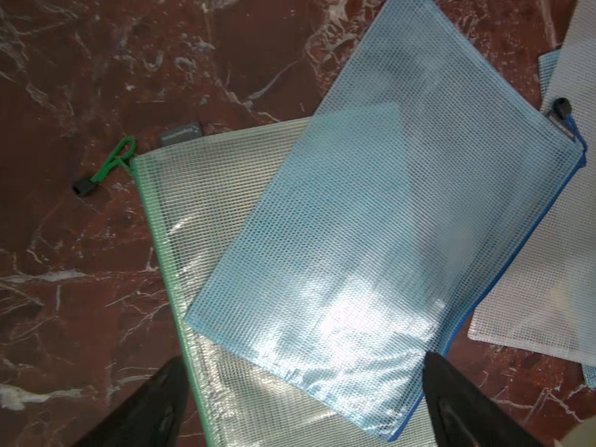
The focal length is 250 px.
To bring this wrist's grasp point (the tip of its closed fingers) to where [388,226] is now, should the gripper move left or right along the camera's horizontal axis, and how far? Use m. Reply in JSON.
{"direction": "right", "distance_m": 0.085}

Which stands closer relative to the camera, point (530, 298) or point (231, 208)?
point (231, 208)

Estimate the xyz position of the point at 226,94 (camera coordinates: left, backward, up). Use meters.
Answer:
(0.061, -0.216, 0.103)

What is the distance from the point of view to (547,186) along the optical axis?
9.75 inches

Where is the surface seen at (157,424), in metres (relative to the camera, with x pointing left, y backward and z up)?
(0.043, -0.079, -0.058)

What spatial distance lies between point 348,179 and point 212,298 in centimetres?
16.2

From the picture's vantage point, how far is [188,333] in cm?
23.4

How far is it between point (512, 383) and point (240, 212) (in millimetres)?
342

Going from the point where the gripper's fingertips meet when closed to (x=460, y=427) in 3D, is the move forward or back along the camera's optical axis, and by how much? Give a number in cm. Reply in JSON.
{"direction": "back", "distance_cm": 2.2}

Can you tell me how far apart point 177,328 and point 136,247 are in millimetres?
78

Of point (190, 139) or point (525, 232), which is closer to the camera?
point (190, 139)

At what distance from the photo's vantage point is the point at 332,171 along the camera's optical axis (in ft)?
0.751

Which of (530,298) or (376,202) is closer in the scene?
(376,202)

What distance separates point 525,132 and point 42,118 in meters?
0.432

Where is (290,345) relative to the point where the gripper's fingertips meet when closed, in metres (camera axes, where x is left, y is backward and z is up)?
(0.010, -0.147, -0.061)

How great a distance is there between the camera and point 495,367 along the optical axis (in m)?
0.266

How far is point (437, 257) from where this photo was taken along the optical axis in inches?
9.67

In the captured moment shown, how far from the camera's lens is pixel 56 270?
22.0 cm

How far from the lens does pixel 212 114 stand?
0.712ft

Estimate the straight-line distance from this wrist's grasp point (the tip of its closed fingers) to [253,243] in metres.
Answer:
0.145

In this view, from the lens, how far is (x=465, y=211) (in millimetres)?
244

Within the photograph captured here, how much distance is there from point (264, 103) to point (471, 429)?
22.8cm

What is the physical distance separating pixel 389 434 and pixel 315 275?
0.599 ft

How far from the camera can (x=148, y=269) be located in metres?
0.226

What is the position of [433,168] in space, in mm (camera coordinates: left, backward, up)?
(-129, -235, 49)
